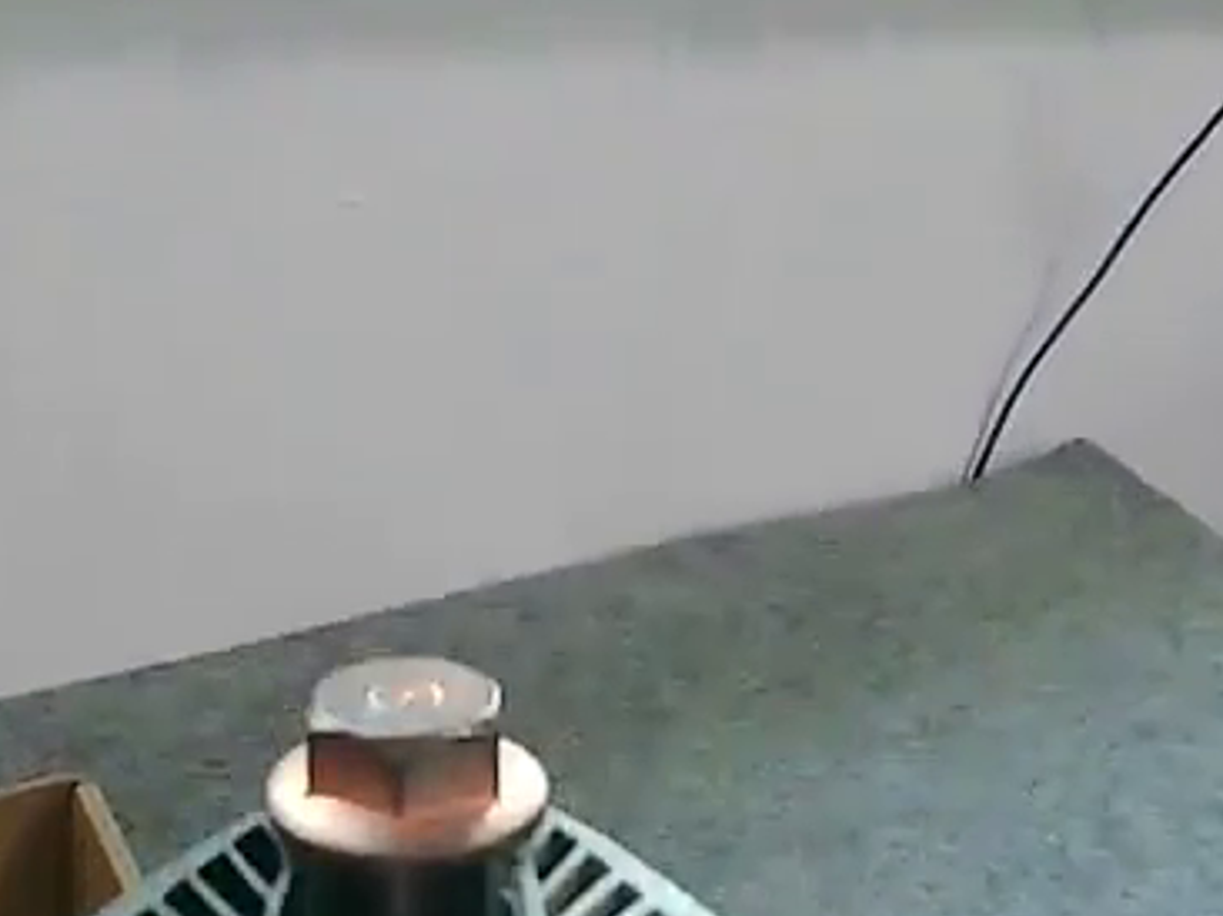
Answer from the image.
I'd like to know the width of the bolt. 1.5 cm
